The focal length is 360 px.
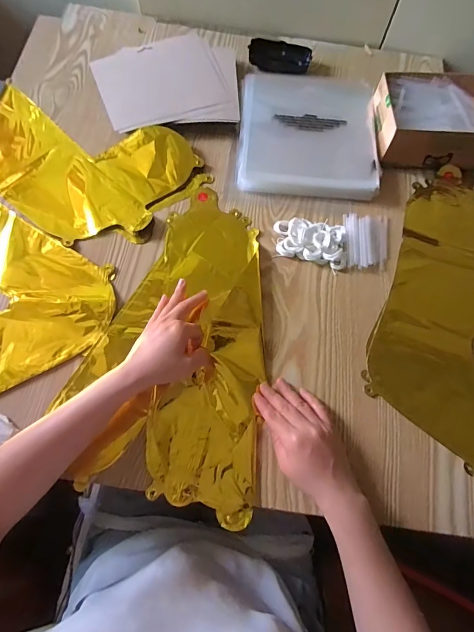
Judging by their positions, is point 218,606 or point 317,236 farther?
point 317,236

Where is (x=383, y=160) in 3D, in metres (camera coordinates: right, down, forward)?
(0.230, -0.244, 0.570)

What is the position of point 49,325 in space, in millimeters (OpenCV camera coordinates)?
(-244, 12, 472)

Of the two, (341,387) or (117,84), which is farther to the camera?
(117,84)

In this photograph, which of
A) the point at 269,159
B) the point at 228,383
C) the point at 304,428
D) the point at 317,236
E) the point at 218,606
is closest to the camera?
the point at 218,606

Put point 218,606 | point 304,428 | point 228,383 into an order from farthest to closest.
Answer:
point 228,383
point 304,428
point 218,606

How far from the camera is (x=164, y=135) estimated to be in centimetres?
57.5

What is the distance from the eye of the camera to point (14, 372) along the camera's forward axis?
0.45 meters

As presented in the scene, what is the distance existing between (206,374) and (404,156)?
460 millimetres

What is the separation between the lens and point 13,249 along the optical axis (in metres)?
0.52

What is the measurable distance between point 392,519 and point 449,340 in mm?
239

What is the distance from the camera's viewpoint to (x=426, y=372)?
466mm

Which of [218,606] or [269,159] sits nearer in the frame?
[218,606]

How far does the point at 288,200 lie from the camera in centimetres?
56.2

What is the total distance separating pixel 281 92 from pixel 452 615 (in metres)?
0.99

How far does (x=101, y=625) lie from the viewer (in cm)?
24.6

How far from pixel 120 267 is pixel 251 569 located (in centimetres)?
43.6

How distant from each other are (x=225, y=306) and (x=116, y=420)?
0.20 m

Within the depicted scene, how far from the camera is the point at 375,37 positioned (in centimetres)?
69.2

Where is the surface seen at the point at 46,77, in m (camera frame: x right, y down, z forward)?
(-0.335, -0.419, 0.636)

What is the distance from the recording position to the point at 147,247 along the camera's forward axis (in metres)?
0.53

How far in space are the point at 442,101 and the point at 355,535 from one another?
617mm

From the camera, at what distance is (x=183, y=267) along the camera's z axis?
51.0cm
